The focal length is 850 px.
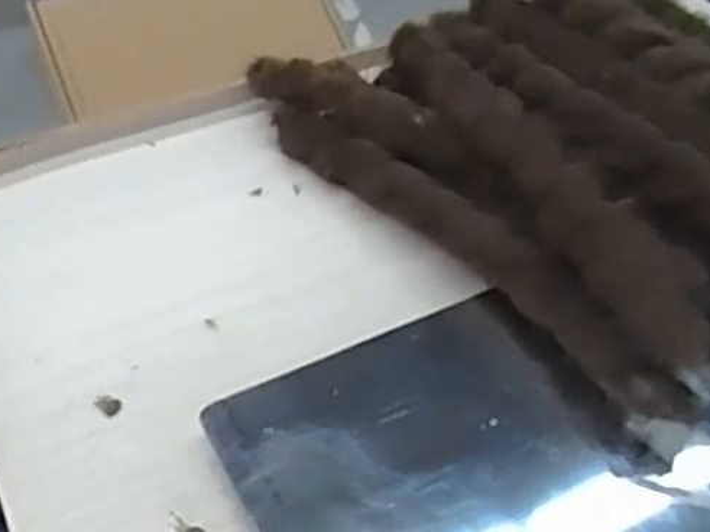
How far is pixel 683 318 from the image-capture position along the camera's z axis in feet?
1.55

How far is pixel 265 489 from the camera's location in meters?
0.47

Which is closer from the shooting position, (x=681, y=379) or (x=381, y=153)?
(x=681, y=379)

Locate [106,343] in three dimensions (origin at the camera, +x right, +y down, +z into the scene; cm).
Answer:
(-16.6, 5.2, 56.5)

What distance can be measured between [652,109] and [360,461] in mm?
328

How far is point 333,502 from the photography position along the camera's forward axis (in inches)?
18.50

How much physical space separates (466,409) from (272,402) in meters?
0.12

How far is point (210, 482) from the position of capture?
1.614ft

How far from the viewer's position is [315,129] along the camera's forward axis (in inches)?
27.02

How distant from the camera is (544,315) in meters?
0.55

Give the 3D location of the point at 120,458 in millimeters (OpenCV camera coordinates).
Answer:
(-140, 115, 505)

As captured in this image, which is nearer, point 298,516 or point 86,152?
point 298,516

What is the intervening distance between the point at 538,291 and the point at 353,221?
170 mm

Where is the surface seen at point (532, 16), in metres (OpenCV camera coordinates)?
(0.146, -0.205, 0.700)

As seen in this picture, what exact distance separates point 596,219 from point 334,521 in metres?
0.23

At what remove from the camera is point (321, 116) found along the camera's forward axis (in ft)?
2.25

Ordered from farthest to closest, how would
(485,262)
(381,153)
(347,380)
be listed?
(381,153), (485,262), (347,380)

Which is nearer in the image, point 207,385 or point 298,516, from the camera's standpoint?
point 298,516

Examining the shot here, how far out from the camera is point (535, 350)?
56.1cm

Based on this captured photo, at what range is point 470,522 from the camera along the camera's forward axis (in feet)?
1.51

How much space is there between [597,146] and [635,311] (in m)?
0.17

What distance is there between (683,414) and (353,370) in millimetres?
192

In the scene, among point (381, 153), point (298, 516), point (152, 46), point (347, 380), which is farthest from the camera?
point (152, 46)
